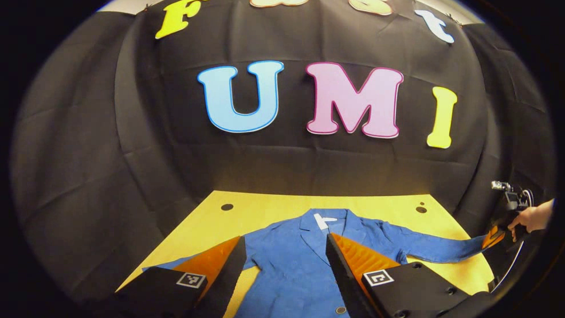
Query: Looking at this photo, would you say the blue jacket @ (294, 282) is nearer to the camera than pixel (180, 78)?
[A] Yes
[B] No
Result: [A] Yes
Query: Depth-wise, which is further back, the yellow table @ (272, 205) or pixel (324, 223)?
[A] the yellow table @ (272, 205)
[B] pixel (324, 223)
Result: [A] the yellow table @ (272, 205)
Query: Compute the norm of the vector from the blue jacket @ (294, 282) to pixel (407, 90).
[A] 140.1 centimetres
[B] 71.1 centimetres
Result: [B] 71.1 centimetres
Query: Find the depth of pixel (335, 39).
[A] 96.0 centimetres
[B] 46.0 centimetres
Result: [B] 46.0 centimetres
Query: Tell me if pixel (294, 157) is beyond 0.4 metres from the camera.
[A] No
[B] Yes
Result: [B] Yes
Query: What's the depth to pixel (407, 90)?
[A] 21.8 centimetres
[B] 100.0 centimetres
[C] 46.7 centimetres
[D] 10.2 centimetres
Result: [C] 46.7 centimetres
